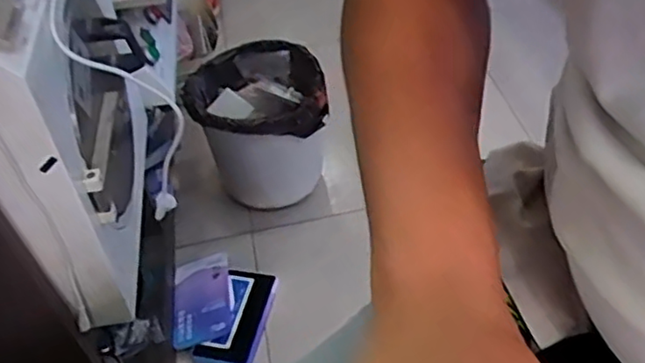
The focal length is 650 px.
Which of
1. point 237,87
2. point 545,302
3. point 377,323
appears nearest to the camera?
point 377,323

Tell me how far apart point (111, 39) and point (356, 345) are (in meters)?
0.455

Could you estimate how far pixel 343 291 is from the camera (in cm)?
110.5

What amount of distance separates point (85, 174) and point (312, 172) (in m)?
0.618

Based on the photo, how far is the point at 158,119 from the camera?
1.291 meters

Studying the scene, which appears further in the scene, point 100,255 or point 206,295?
point 206,295

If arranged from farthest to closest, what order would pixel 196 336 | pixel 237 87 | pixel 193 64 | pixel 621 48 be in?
pixel 193 64, pixel 237 87, pixel 196 336, pixel 621 48

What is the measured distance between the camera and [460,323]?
0.267 m

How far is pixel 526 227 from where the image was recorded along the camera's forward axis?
37.2 cm

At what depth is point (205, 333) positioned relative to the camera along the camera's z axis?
1044 mm

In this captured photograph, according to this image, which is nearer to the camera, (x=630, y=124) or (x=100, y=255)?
(x=630, y=124)

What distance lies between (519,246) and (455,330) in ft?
0.386

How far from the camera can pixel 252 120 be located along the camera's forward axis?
3.505 feet

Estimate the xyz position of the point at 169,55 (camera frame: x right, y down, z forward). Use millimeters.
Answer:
(-227, -187, 957)

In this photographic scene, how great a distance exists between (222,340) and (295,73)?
508 millimetres

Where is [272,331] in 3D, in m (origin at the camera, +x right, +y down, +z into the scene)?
(-0.083, 0.249, 1.067)

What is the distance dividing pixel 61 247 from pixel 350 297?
0.601 meters

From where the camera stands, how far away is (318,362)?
0.404 meters

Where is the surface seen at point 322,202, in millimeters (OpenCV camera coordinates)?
(1, 38, 1198)

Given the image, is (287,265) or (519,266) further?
(287,265)

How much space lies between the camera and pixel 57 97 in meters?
0.591

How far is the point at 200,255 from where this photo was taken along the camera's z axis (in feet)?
3.823

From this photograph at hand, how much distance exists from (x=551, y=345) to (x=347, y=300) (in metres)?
0.778
